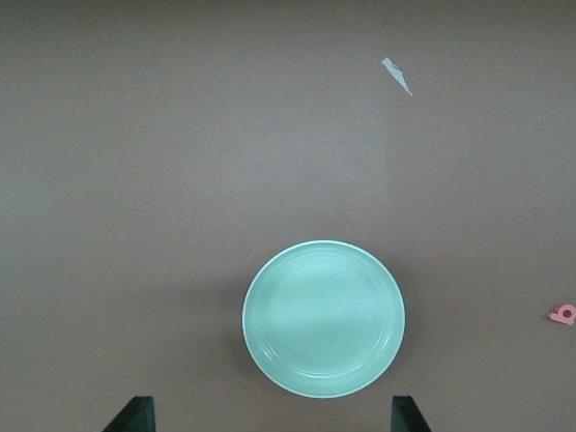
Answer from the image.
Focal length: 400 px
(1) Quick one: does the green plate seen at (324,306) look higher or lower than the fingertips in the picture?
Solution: Higher.
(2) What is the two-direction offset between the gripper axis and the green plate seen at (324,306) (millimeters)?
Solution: Right 41 millimeters and down 34 millimeters.
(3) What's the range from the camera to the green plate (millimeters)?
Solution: ~504 millimeters.
